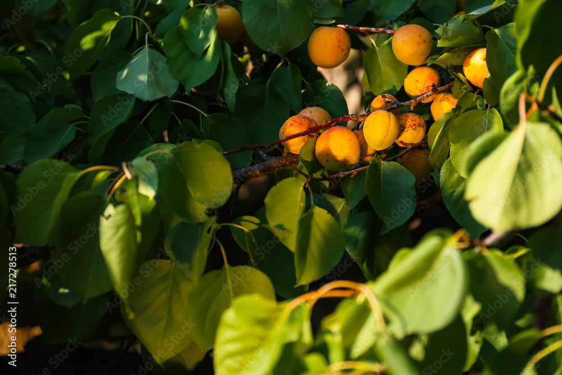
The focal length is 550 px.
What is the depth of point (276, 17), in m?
0.533
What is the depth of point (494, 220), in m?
0.306
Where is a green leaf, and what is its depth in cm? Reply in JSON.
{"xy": [119, 248], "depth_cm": 35.9}
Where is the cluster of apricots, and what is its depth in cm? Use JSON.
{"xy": [380, 118], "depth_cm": 48.2}
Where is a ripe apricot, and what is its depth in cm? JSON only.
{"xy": [338, 149], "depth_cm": 48.2}
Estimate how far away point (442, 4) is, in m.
0.585
